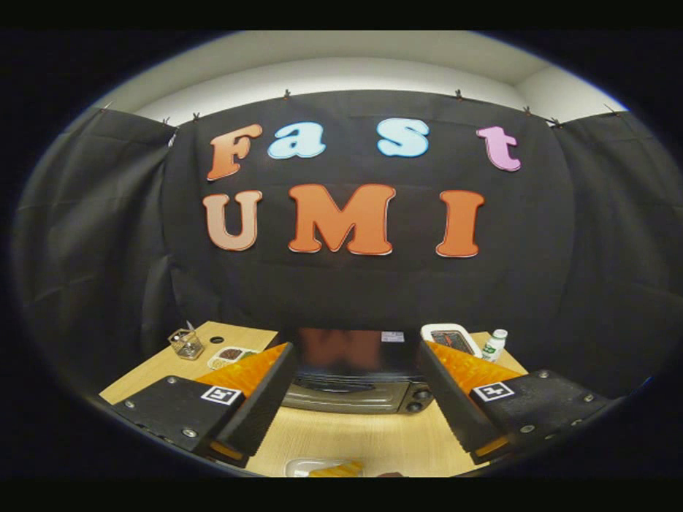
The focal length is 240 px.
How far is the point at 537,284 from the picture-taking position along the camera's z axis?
760 millimetres

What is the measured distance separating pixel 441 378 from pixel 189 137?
4.492ft

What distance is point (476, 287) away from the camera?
817 mm

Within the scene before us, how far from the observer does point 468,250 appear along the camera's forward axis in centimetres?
80.4

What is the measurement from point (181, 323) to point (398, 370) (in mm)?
1164

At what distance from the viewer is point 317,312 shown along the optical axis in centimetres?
94.0

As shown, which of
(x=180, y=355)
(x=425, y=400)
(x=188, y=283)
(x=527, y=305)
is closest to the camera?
(x=425, y=400)

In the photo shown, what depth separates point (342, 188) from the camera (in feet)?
2.775

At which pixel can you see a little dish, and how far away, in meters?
(232, 355), 0.655 meters

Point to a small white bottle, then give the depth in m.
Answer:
(495, 345), 0.485 m

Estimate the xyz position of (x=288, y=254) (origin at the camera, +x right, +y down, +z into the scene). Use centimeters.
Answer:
(-21.0, -0.7, 92.3)

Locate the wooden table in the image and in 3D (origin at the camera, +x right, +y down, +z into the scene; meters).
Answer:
[358, 437], at (0.026, 0.429, 0.353)

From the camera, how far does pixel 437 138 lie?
29.61 inches

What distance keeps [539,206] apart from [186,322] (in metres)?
1.798

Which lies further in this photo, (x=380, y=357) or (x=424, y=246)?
(x=424, y=246)

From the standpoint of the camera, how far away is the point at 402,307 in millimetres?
879

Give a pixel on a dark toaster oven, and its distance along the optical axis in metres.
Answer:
(354, 382), 0.355 metres

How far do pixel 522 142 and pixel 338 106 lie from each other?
799 mm

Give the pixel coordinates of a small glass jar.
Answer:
(185,343)

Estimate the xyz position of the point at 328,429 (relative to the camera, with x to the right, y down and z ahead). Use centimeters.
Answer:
(-3.7, 42.3, 37.9)

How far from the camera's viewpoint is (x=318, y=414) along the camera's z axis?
42.5cm

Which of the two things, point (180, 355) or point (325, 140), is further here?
point (325, 140)

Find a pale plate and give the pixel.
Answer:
(310, 467)
